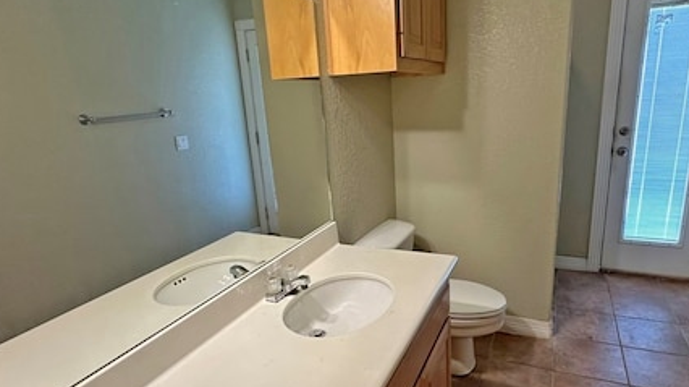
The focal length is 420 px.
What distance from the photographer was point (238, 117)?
1.32 metres

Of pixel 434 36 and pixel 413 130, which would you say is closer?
pixel 434 36

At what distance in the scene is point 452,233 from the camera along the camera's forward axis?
2.40 m

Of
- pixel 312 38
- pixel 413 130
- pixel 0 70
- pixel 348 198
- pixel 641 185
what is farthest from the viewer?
pixel 641 185

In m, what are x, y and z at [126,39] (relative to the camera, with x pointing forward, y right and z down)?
(1.00, -0.48, -0.34)

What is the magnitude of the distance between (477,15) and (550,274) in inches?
55.5

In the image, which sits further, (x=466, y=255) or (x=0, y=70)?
(x=466, y=255)

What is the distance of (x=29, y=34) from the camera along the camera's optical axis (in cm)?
81

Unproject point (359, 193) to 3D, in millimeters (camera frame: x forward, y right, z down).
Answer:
(2028, 84, 1)

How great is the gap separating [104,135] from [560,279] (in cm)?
304

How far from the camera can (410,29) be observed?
65.5 inches

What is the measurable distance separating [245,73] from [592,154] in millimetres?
2595

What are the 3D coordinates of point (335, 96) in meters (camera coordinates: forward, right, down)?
(1.78, -0.03, -0.40)

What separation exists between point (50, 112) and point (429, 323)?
1.08 m

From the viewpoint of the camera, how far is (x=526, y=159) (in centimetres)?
211

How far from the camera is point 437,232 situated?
244 cm

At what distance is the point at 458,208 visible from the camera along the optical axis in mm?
2345

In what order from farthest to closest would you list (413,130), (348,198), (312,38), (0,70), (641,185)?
(641,185) > (413,130) > (348,198) > (312,38) > (0,70)

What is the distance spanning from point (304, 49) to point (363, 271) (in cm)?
84

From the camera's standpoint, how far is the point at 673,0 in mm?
2503

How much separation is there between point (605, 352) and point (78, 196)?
2.47 meters

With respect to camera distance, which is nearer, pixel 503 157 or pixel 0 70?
pixel 0 70

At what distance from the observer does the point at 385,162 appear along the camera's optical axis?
7.54 feet
